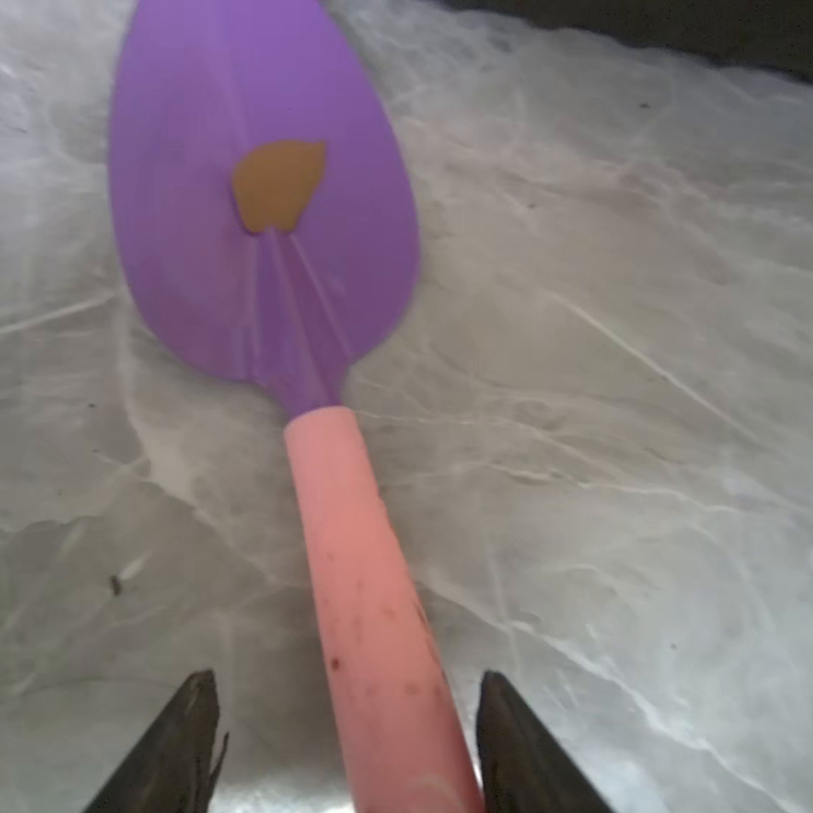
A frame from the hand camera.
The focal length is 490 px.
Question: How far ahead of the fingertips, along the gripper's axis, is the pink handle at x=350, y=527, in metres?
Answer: 0.016 m or so.

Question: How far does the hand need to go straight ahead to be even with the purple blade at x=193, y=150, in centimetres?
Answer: About 7.7 cm, forward only.

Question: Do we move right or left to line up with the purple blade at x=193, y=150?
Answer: Left, as far as I can tell.

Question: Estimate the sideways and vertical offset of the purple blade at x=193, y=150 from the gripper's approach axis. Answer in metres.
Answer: It's 0.038 m left and 0.092 m up in the gripper's frame.

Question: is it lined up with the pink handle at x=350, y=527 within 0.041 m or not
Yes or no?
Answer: yes

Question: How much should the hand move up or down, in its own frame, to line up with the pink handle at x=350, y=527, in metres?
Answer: For the arm to point straight at the pink handle at x=350, y=527, its up/down shift in the gripper's own frame is 0.028 m up.

